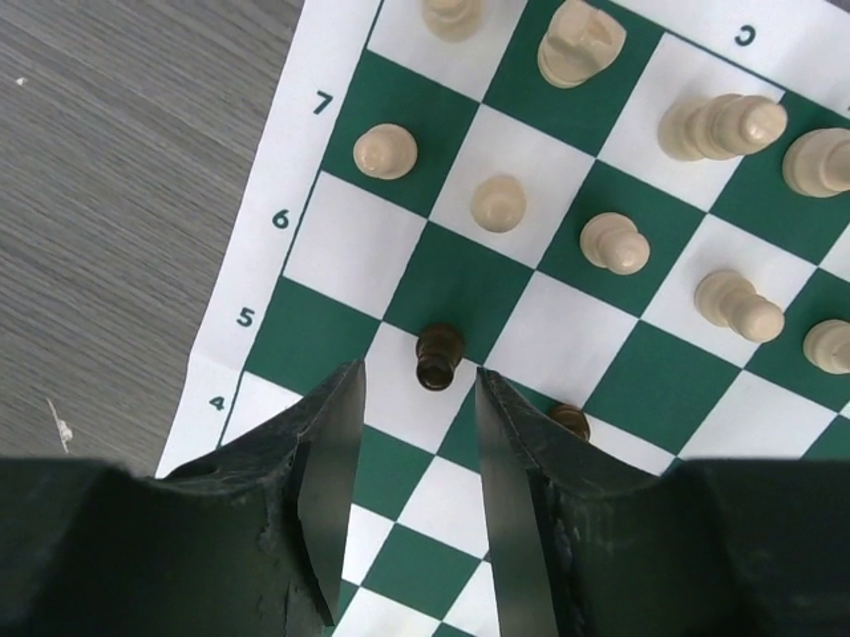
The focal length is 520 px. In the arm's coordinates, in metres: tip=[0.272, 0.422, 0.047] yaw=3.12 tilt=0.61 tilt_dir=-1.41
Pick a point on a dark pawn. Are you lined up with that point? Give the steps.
Dark pawn: pixel (438, 358)
Where the gripper would land if it went straight down: (417, 379)
Gap right in the picture: about 0.006 m
Gap up in the picture: about 0.005 m
Picture right, in the arm's axes = (cos(yaw), sin(yaw)) = (cos(3.12), sin(3.12)) = (-1.000, 0.022)
Picture up, in the arm's axes = (-sin(yaw), cos(yaw)) = (-0.022, -1.000)
Move = gap right * picture right + gap up * picture up = 0.006 * (-1.000, 0.022) + 0.005 * (-0.022, -1.000) = (-0.006, -0.005) m
Goal = tip + move = (0.272, 0.422) + (-0.006, -0.005) = (0.266, 0.417) m
Length of the move = sqrt((-0.006)^2 + (-0.005)^2) = 0.008 m
Lined up (within 0.02 m)? 0.008 < 0.02, so yes
